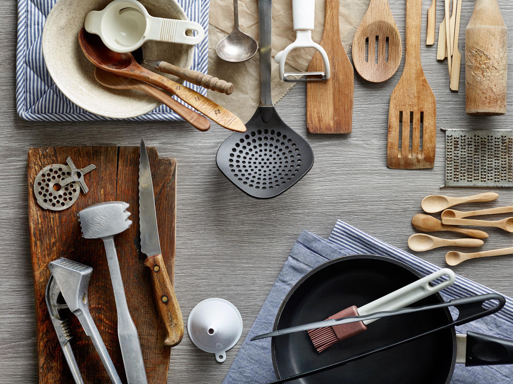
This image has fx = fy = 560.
Width-wise, the white brush handle at pixel <408, 294> comes in at 2.0 centimetres.
In reality, the white plastic funnel at pixel <215, 327> is 6.5 centimetres wide.
Measured along its longest side, the white brush handle at pixel <408, 294> is about 10.9 centimetres.
Judging by eye, the kitchen knife at pixel <156, 254> is 64.5 centimetres from the camera.
The distance of the white brush handle at pixel <408, 294> from the white plastic funnel at pixel <215, 327> is about 21.8 centimetres.
